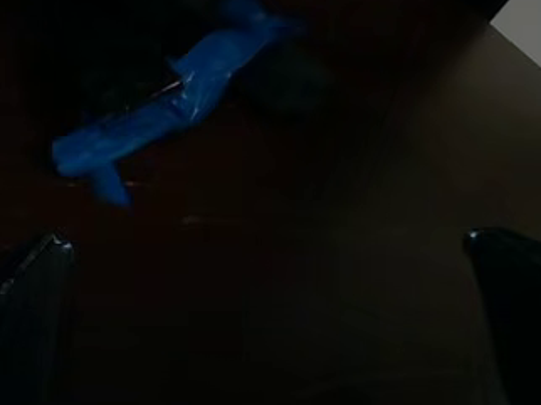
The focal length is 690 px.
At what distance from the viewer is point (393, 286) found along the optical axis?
9.58 inches

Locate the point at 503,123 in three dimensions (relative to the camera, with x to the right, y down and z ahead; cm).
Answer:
(12.6, -4.3, 38.5)

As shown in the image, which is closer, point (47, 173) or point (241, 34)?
point (47, 173)

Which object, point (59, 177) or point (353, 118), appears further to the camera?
point (353, 118)

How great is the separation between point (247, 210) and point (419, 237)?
0.076m

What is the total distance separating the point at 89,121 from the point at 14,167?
30mm

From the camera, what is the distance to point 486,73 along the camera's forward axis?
430 mm

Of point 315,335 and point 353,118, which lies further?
point 353,118

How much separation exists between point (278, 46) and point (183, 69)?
0.069 metres

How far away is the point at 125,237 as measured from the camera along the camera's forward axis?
195 mm

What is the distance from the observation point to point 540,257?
9.5 centimetres

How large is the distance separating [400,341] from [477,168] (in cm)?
13.4

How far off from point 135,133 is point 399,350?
0.107 m

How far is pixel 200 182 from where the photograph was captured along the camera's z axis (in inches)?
8.98

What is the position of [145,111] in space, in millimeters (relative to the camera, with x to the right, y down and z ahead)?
(-41, -30, 222)

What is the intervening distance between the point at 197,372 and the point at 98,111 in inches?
3.33

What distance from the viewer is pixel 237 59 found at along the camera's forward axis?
0.271 metres

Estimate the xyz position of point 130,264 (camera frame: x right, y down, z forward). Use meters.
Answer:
(-0.039, 0.017, 0.190)

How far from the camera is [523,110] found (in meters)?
0.414

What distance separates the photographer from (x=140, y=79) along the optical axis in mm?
215

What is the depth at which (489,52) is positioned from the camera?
459mm
